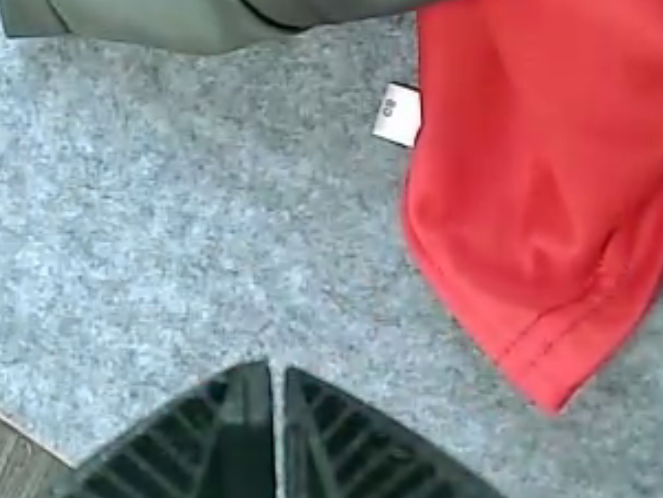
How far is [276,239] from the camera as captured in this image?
10.40 inches

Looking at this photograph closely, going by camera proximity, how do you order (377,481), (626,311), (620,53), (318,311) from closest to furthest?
1. (377,481)
2. (620,53)
3. (626,311)
4. (318,311)

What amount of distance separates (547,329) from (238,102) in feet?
0.328

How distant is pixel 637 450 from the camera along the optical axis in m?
0.244

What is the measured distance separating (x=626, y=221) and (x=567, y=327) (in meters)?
0.028

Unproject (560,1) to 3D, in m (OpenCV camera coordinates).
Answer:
(0.046, -0.050, 0.201)

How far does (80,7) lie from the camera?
24.7 cm

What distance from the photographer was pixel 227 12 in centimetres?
22.1

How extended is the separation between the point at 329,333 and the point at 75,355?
76 mm

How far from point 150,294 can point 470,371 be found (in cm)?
9.0

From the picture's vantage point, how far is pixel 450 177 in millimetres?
239

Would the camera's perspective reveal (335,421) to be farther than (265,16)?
No

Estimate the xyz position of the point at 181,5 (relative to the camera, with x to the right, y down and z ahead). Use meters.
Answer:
(-0.035, -0.056, 0.229)

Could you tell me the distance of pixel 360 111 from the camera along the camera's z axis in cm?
25.4

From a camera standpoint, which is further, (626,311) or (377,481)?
(626,311)

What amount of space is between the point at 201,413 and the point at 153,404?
16.1 centimetres

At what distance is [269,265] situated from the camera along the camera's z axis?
266 mm

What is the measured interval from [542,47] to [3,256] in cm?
16.5

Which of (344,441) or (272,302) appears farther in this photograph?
(272,302)

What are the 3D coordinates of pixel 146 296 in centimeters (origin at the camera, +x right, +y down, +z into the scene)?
(-5.2, 1.3, 27.7)

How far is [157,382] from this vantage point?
0.278 metres

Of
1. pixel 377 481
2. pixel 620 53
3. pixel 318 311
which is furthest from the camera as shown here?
pixel 318 311

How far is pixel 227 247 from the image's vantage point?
0.268 m
